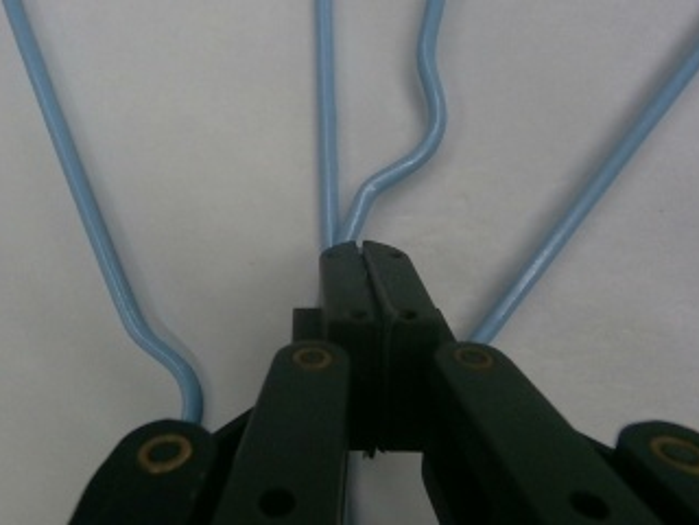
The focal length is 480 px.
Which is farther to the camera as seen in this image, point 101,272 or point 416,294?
point 101,272

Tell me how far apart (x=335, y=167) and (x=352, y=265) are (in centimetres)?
3.9

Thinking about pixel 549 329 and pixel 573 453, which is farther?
pixel 549 329

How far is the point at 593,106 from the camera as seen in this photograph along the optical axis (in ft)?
0.39

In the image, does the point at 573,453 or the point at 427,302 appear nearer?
the point at 573,453

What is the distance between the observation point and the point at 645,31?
119mm

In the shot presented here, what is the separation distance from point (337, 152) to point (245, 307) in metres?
0.05

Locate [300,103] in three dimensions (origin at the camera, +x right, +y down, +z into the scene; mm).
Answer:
(-13, -41, 124)

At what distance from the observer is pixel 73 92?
0.424 ft

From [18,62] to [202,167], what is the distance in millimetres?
67

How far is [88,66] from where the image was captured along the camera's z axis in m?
0.13

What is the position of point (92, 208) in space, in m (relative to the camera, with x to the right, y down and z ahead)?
(-0.070, -0.015, 0.124)

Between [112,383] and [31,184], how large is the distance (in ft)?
0.20

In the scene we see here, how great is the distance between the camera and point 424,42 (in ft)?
0.40

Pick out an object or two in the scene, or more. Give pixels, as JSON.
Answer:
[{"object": "blue hanger", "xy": [437, 117]}]

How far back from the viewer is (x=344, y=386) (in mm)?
64

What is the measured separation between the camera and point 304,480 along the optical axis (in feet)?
0.16

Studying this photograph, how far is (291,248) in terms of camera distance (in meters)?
0.12
